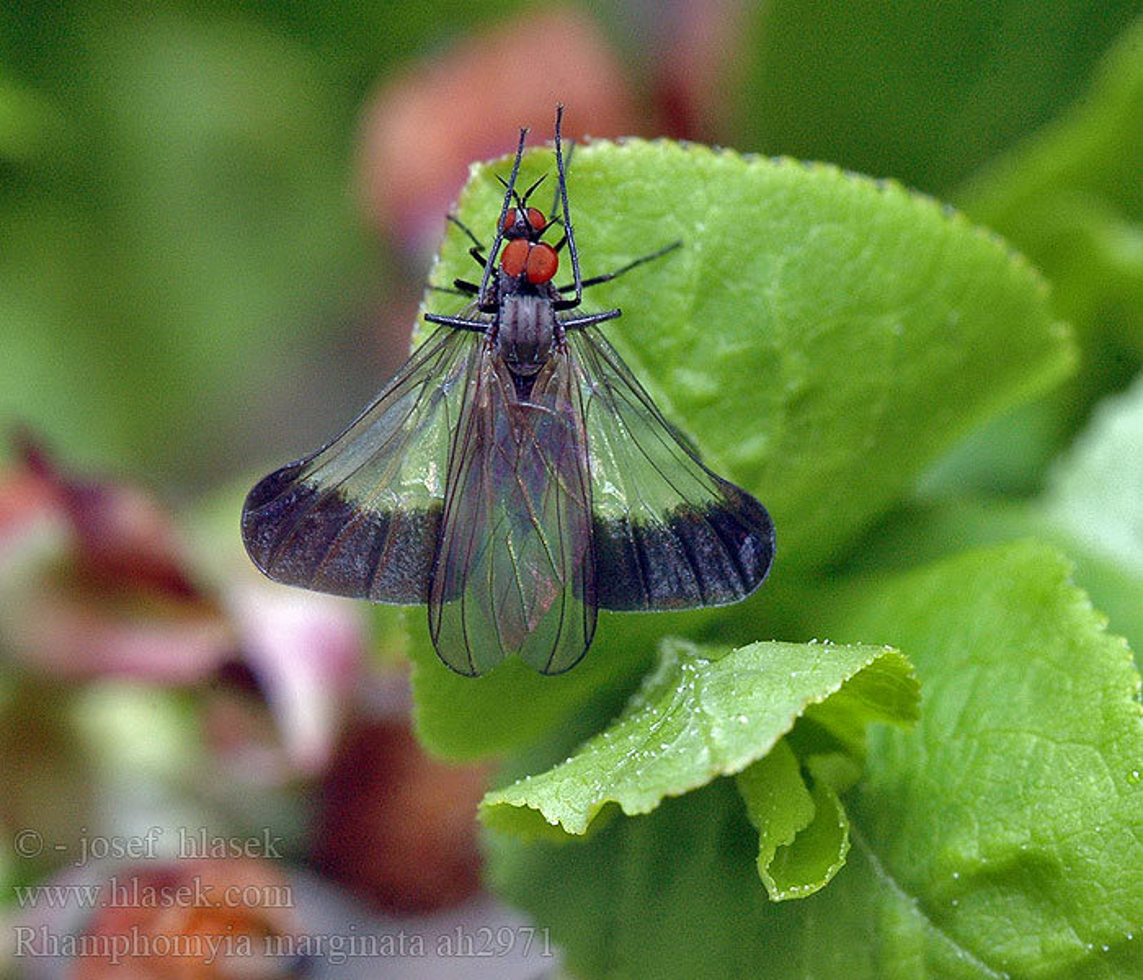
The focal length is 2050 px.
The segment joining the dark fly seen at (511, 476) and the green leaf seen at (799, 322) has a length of 0.008m.
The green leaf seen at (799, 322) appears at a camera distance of 0.050m.
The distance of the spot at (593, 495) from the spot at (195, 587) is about 0.019m.
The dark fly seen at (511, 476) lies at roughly 0.050m from the camera.
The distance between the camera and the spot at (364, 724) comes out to 0.070m.
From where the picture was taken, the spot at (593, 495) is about 0.050m away.
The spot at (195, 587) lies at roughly 0.065m from the camera.
